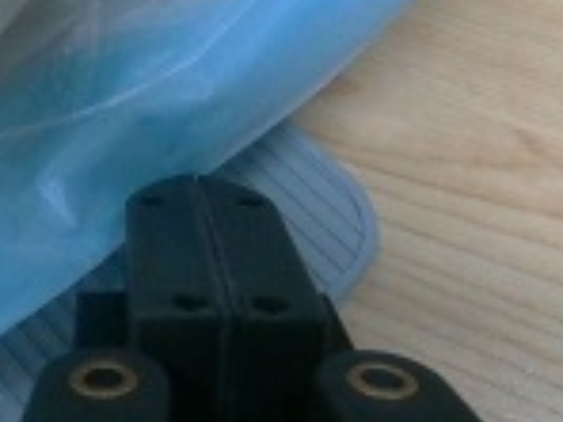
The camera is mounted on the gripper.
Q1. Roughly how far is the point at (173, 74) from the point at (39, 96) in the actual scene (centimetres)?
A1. 1.8 centimeters

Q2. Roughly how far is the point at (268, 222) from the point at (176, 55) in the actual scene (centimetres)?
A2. 2.6 centimeters

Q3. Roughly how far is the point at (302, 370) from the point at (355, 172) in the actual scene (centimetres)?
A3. 7.0 centimeters

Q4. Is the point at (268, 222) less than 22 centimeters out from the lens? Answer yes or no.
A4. yes

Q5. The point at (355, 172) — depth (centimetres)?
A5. 14.4 centimeters

